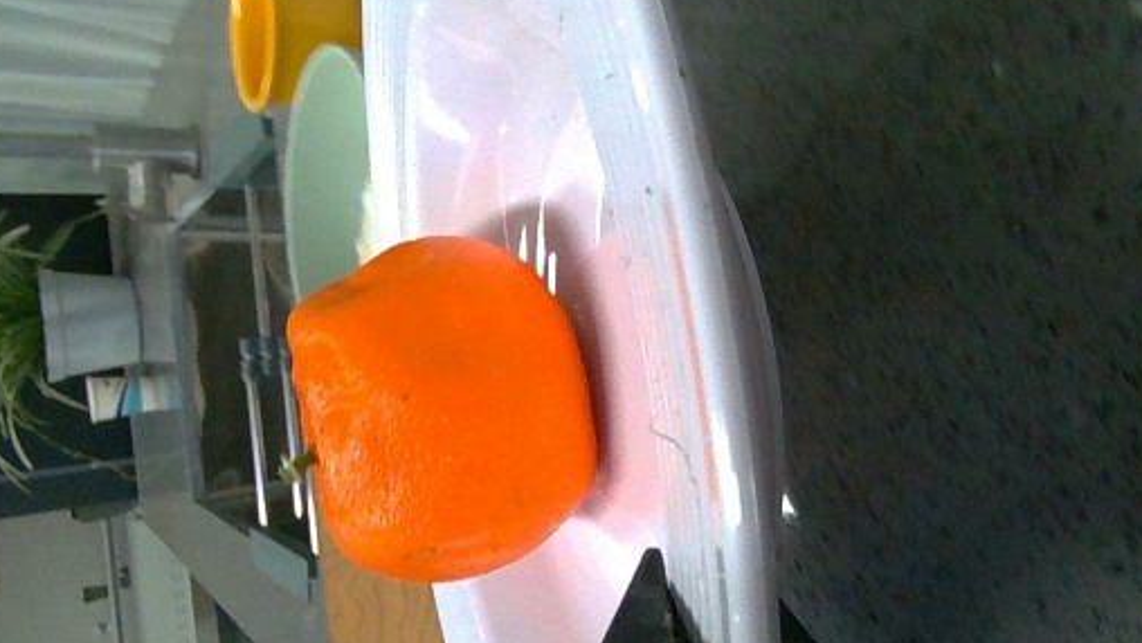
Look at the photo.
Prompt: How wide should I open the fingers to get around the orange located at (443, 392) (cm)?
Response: 5.1

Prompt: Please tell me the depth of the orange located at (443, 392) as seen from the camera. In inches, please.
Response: 6.1

